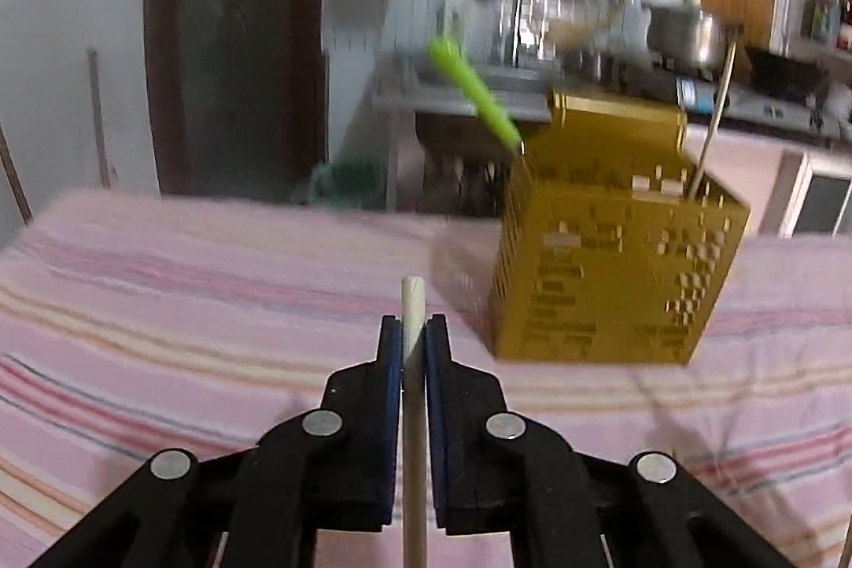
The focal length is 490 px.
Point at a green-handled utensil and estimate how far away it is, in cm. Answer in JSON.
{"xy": [444, 53], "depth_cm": 27.3}
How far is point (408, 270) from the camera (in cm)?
39.7
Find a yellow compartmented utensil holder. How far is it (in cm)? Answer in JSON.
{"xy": [610, 269], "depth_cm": 27.8}
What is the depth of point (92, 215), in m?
0.418
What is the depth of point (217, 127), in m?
1.591
